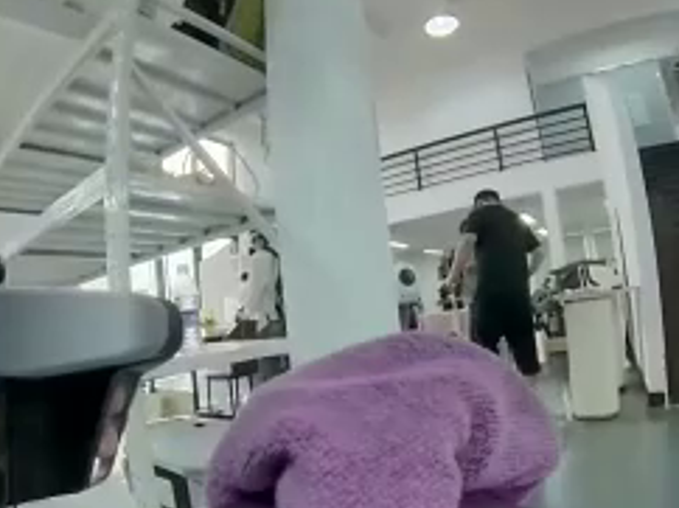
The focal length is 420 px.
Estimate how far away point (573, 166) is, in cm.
596.4
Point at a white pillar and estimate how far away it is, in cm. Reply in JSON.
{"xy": [321, 74], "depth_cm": 107.0}
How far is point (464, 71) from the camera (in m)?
6.86
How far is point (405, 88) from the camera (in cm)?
740.4
